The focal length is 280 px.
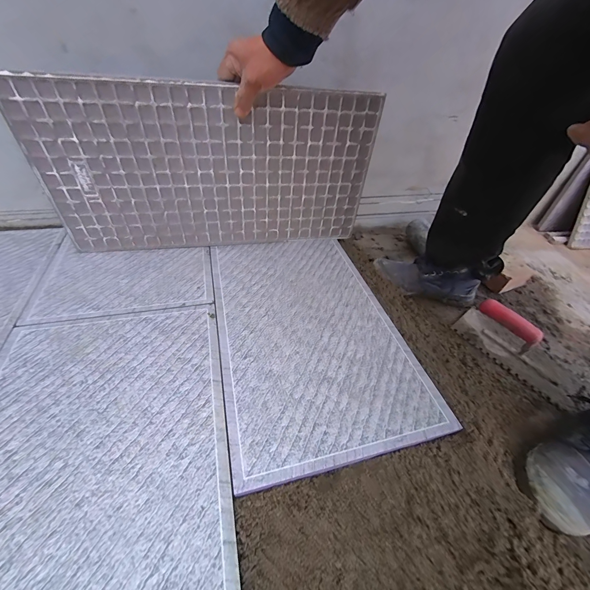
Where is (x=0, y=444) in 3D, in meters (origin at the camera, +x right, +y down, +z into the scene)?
(-0.334, 0.170, 0.323)

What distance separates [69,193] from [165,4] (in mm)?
346

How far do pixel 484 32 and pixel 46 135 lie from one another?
0.874 m

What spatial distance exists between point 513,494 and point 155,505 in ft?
1.313

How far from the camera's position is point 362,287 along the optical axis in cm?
57.2

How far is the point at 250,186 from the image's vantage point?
0.560 m

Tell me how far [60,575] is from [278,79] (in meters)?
0.621

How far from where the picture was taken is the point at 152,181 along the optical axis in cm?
51.7

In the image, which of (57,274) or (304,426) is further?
(57,274)

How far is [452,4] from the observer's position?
56.1cm

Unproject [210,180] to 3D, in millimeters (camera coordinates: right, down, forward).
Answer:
(-159, -216, 536)

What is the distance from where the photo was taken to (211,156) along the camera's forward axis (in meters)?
0.508

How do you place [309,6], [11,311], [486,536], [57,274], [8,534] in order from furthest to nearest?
[57,274]
[11,311]
[309,6]
[486,536]
[8,534]

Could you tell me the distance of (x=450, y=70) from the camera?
652 millimetres

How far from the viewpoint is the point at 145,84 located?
0.422 m

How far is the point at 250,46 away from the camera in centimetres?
40.7

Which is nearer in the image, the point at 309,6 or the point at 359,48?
the point at 309,6

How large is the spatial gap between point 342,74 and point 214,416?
68.6cm

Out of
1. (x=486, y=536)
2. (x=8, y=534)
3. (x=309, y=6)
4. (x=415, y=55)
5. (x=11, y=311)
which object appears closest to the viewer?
(x=8, y=534)

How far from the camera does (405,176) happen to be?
79.2 cm

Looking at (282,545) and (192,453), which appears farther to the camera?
(192,453)

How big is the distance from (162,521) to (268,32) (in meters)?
0.619

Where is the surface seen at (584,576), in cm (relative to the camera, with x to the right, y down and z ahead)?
(32.8, 31.9, 32.3)
